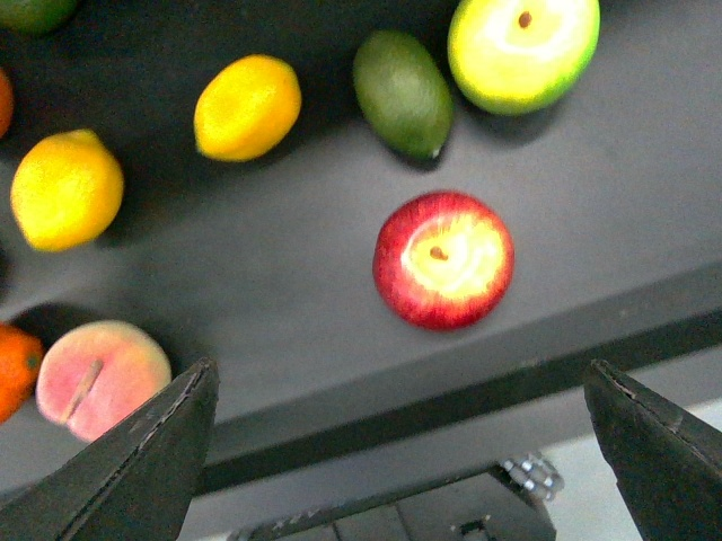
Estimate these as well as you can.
The orange at x=14, y=361 is where the red apple at x=443, y=259 has to end up. Which way does it move, left or right?
Left.
To get to the avocado, what vertical direction in the photo does the lemon need to move in?
Up.
The avocado is fixed in place; which horizontal direction should the green apple at x=522, y=51 be shifted to reach it?
Left.
Hey, if someone wanted to slide the lemon so it lines up with the gripper, would they push it right or left in the photo?
Right.
Assuming the red apple at x=443, y=259 stays put, should the avocado be carried down or up in the picture to reach it?
Down.
With respect to the picture, does the green apple at x=522, y=51 head down or up to reach the orange at x=14, y=361?
Down.
